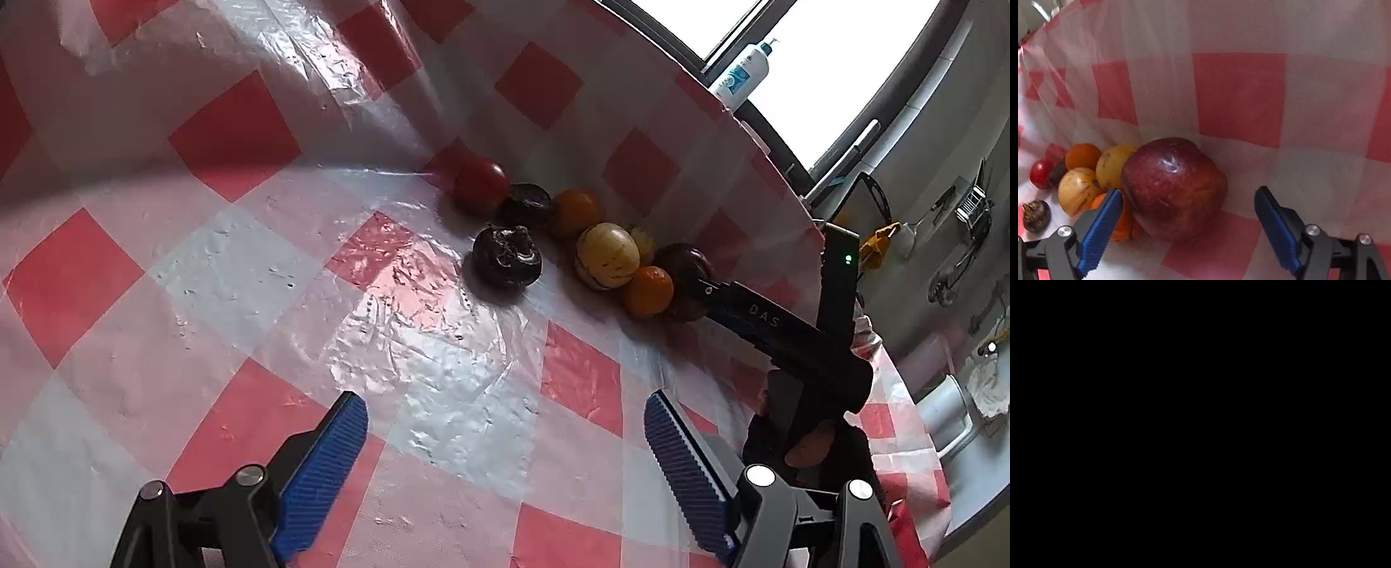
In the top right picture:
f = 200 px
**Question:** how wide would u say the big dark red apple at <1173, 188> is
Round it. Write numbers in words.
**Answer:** six centimetres

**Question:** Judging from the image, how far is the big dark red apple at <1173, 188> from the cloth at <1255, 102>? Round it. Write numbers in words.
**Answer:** six centimetres

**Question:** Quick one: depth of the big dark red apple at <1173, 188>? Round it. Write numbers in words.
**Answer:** ten centimetres

